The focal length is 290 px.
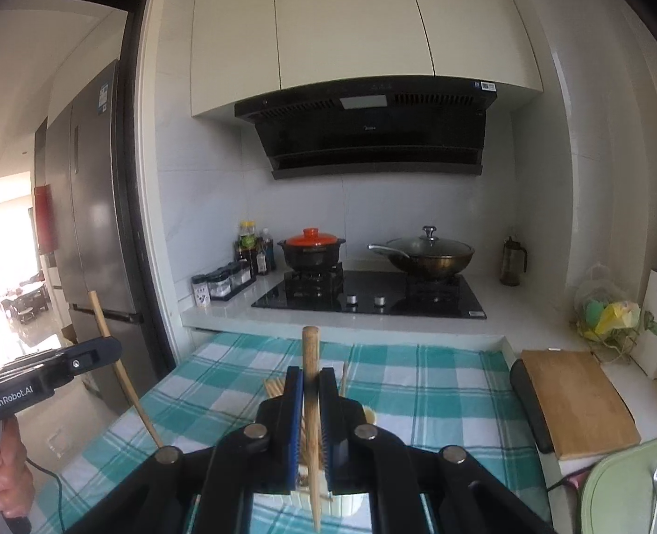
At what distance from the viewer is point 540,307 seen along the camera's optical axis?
773 millimetres

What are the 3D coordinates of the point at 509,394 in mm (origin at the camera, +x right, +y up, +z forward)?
(410, -267, 498)

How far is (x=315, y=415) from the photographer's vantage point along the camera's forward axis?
113 millimetres

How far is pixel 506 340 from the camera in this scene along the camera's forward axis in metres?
0.623

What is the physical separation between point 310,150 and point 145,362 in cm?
110.9

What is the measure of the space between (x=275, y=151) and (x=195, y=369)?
88.7 centimetres

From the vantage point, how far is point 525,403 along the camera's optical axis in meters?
0.428

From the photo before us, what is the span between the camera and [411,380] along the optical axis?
59.9 cm

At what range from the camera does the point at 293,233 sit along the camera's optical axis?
1.350 m

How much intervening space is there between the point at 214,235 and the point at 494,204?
119.6 cm

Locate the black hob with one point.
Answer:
(369, 295)

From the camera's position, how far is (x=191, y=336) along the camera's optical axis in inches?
36.84

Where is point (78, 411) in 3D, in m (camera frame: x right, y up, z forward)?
(-1.764, -0.970, 1.245)

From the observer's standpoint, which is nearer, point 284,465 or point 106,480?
point 284,465

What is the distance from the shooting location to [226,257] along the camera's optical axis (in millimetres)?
1204

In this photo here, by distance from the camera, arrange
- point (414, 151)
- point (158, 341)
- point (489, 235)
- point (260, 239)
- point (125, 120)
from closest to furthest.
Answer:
point (125, 120)
point (158, 341)
point (414, 151)
point (489, 235)
point (260, 239)

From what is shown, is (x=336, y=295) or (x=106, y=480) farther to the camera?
(x=336, y=295)

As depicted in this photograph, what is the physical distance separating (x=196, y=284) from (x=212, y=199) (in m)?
0.383
